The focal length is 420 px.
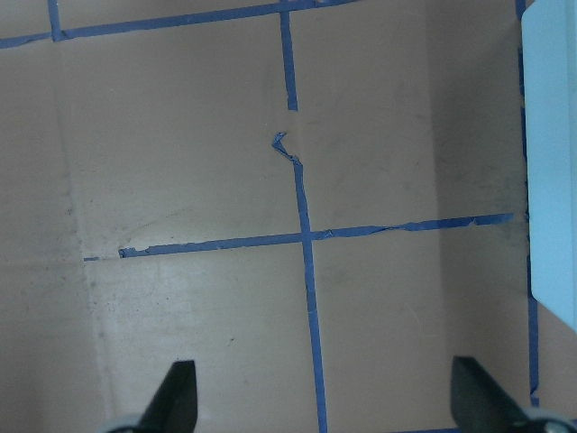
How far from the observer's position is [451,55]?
0.42 meters

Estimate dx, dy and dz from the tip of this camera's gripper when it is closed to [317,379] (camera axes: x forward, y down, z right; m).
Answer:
(0.314, 0.128, 0.016)

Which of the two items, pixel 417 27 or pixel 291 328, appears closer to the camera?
pixel 417 27

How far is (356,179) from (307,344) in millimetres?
192

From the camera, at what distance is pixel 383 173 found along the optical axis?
1.451ft

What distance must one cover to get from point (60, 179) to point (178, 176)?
0.13m

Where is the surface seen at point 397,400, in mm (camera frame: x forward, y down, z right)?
(472, 212, 117)

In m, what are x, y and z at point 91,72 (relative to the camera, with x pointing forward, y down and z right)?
(0.443, -0.151, -0.216)

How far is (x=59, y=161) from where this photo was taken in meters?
0.46

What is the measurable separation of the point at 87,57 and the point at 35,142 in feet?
0.36

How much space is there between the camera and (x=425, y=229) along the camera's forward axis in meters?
0.45

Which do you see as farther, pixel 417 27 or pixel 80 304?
pixel 80 304

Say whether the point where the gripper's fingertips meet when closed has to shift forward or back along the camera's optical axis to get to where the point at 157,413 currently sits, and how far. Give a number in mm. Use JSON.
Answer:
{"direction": "back", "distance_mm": 49}

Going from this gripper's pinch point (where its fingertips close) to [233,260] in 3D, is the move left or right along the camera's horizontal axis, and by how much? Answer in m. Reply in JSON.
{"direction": "left", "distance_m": 0.078}

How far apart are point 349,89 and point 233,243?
0.672 feet

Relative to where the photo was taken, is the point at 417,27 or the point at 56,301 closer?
the point at 417,27

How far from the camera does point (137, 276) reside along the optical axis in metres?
0.47

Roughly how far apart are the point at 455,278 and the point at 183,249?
0.30 meters

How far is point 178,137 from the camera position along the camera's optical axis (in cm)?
44.8

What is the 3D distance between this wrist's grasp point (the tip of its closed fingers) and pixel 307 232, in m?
0.30

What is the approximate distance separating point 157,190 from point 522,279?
407mm

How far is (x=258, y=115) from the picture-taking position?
44.1 centimetres

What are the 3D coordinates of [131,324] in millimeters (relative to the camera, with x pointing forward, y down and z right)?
(476, 126, -186)

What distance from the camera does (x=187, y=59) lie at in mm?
437

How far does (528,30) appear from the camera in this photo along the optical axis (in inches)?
15.91
